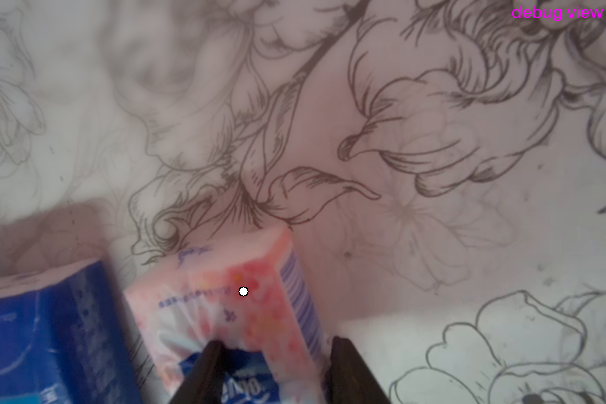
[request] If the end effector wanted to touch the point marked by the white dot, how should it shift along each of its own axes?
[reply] Left: 0.4 inches, up: 1.0 inches and forward: 0.0 inches.
